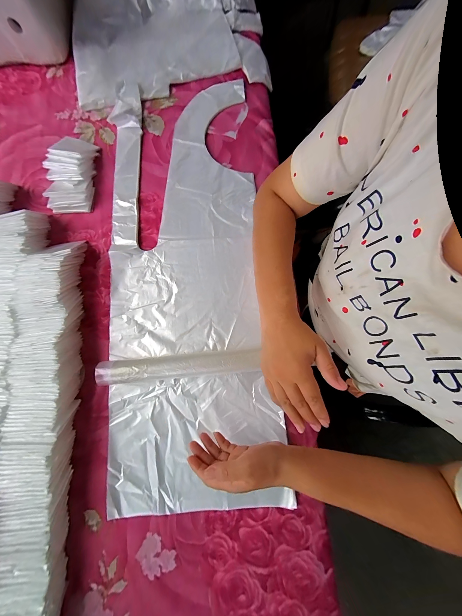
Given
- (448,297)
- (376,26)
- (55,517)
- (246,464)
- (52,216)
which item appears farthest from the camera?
(376,26)

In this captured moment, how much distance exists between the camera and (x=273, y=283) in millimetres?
274

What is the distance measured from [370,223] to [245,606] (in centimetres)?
56.3

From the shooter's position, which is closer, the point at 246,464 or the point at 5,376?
the point at 246,464

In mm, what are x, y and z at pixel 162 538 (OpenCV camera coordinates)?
(-111, 375, 333)

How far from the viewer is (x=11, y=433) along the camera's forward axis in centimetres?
32.7

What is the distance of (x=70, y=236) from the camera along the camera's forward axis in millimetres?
434

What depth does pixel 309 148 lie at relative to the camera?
24.5 centimetres

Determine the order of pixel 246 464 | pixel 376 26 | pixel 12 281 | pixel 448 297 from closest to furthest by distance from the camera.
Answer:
pixel 448 297 → pixel 246 464 → pixel 12 281 → pixel 376 26

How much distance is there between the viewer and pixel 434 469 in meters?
0.245

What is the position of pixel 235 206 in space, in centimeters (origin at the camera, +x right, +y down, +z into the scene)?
(1.0, -21.4, 43.2)

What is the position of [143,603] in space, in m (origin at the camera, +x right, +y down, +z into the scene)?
(-0.135, 0.453, 0.314)

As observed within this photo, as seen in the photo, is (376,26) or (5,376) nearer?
(5,376)

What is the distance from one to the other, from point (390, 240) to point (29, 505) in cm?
60.2

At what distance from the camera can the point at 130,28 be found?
1.628 feet

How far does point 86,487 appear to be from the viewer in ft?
1.135

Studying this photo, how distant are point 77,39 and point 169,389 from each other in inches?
33.52

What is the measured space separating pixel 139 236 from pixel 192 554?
0.569 meters

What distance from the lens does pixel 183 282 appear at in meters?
0.408

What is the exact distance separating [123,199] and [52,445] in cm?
46.7

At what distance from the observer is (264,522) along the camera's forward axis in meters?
0.329

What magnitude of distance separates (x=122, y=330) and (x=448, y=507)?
1.624 feet

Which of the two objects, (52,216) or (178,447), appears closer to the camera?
(178,447)
